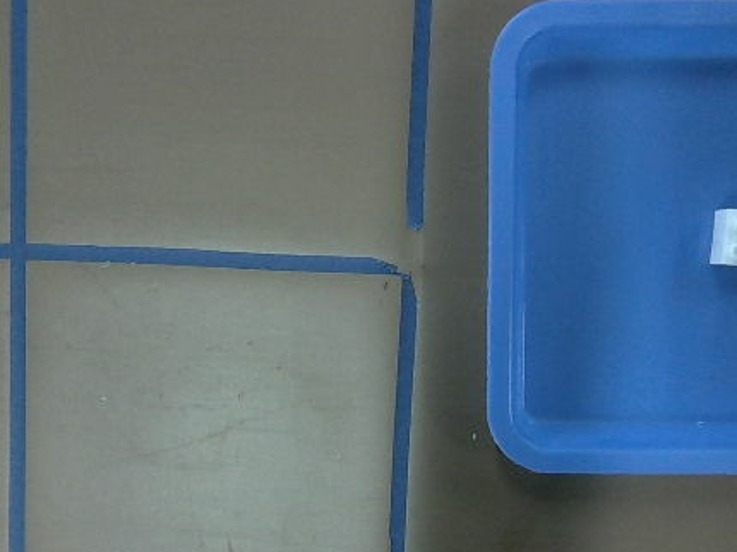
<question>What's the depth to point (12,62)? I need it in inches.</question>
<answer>19.3</answer>
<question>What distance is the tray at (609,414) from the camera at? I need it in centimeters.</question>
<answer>47.9</answer>
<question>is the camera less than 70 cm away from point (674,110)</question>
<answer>Yes.</answer>
